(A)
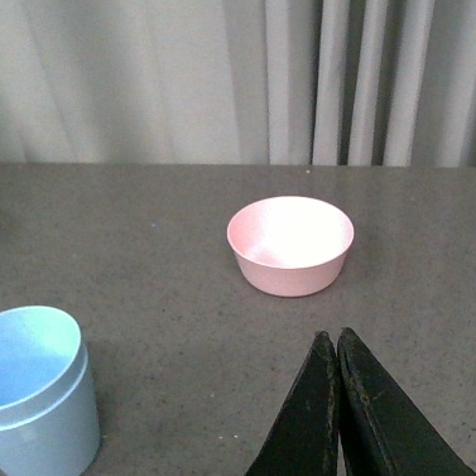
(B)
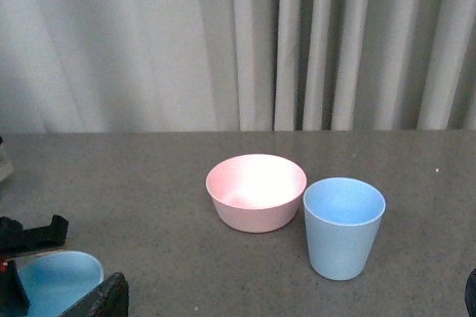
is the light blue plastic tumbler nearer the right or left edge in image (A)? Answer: left
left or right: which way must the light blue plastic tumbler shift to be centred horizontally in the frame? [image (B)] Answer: left
